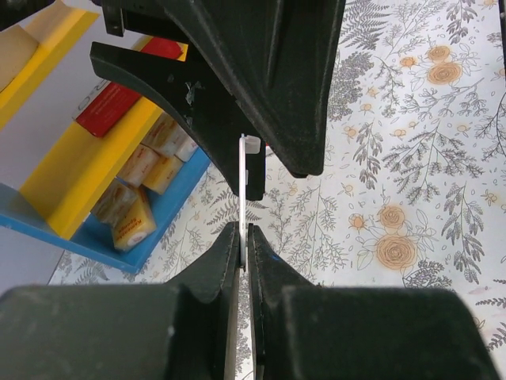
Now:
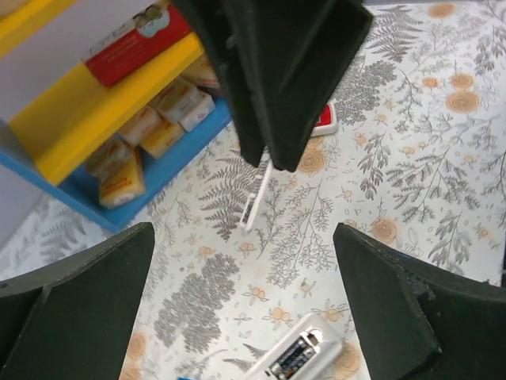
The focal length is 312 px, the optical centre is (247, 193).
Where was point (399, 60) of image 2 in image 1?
[373, 48]
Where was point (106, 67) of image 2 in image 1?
[95, 119]
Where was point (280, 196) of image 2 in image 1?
[284, 204]
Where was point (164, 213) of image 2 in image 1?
[177, 245]
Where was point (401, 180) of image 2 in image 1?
[398, 163]
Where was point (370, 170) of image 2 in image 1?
[366, 160]
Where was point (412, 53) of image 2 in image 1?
[384, 38]
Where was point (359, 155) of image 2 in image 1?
[353, 147]
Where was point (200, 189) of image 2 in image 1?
[207, 214]
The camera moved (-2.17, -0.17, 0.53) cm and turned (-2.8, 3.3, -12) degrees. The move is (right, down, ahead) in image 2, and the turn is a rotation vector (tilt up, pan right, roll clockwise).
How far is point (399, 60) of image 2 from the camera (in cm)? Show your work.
Same point in image 1: (373, 48)
Lens distortion: small
With the camera's turn undone = (373, 48) rotated by (2.8, -3.3, 12) degrees = (384, 61)
Parallax in x = 384 - 399 = -15 px
Pixels from centre = 384 - 247 = 137 px
Depth = (focal length * move right - pixels from centre * move ahead) / parallax = (312 * (-2.17) - 137 * 0.53) / (-15) = (-677.04 - 72.61) / (-15) = -749.65 / (-15) = 50.0 cm
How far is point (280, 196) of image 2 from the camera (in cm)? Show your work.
Same point in image 1: (284, 204)
Lens distortion: small
With the camera's turn undone = (284, 204) rotated by (2.8, -3.3, 12) degrees = (264, 194)
Parallax in x = 264 - 280 = -16 px
Pixels from centre = 264 - 247 = 17 px
Depth = (focal length * move right - pixels from centre * move ahead) / parallax = (312 * (-2.17) - 17 * 0.53) / (-16) = (-677.04 - 9.01) / (-16) = -686.05 / (-16) = 42.9 cm
